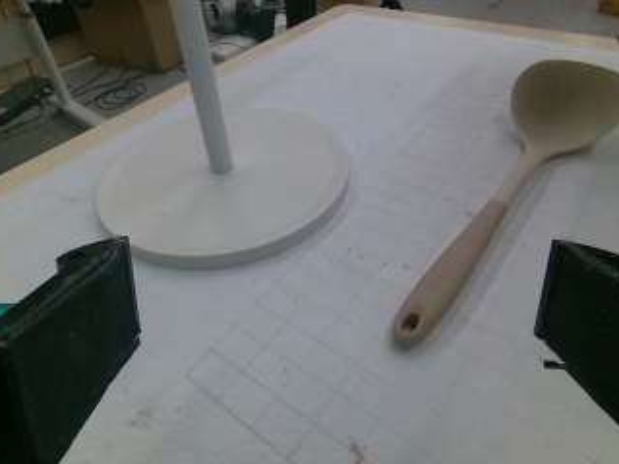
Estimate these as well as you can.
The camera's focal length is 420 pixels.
lens-to-spoon near x=503, y=194 distance (inches)	12.3
the spot at x=178, y=80 depth beyond the spot at x=262, y=231 (inches)	70.1
farther one between the spot at x=45, y=26 and the spot at x=430, y=173	spot at x=45, y=26
the spot at x=281, y=418 camera range (inches)	8.3
the spot at x=60, y=319 depth value (inches)	2.5
the spot at x=395, y=215 observed depth (inches)	12.5
distance the spot at x=281, y=418 to the spoon near x=503, y=194 (inches)	8.7
